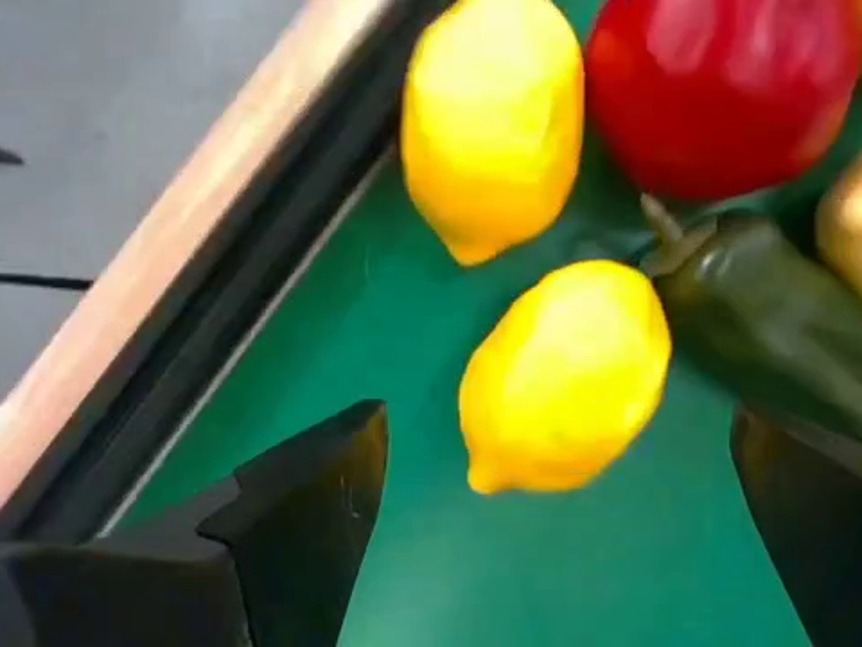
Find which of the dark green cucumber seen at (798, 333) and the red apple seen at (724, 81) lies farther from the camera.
The dark green cucumber
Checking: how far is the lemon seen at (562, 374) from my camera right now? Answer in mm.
139 mm
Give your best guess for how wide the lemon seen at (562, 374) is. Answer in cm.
5.2 cm
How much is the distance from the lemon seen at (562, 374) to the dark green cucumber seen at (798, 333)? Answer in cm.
6.8 cm
